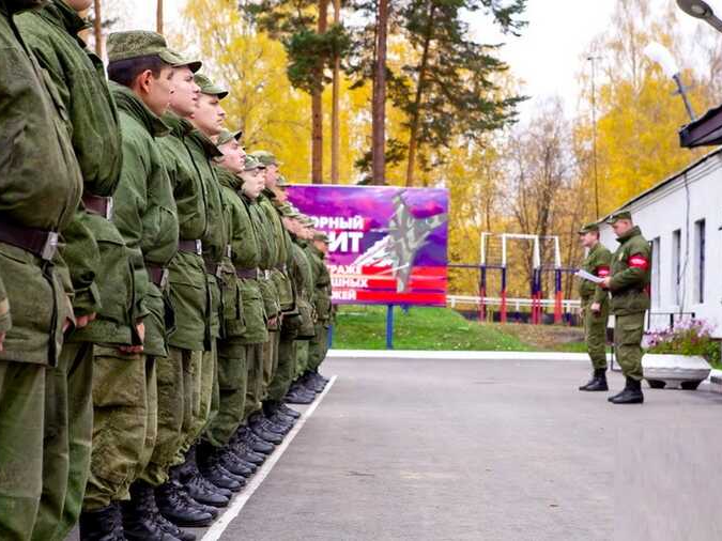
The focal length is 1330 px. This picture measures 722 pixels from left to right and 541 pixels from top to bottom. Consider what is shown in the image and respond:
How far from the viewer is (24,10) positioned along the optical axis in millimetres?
4104

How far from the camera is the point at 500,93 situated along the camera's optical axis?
5274 cm

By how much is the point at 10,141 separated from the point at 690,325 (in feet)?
58.4

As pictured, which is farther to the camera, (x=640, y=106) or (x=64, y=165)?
(x=640, y=106)

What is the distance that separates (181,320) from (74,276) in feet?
7.25

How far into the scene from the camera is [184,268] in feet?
23.3

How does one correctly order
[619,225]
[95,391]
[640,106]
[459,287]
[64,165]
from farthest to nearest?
[459,287] → [640,106] → [619,225] → [95,391] → [64,165]

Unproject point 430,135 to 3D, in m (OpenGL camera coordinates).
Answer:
(2.01, 3.92, -38.57)

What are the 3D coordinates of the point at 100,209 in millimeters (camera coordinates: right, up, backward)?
(-1025, 242, -5252)

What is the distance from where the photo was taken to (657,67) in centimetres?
5092

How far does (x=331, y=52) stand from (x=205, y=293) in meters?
28.3

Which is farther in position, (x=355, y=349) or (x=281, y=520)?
(x=355, y=349)

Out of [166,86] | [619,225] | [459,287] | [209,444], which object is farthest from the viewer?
[459,287]

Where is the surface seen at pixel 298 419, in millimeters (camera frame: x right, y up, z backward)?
(-629, -1513, -13525)

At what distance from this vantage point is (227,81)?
43.9 metres

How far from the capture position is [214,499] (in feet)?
25.7

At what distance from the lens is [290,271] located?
13.1 meters

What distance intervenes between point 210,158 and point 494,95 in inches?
1490

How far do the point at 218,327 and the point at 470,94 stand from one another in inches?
1224

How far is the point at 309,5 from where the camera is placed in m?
37.8

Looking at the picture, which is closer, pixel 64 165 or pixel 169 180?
pixel 64 165

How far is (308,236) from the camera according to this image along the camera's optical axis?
54.5ft

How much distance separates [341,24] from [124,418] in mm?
30178
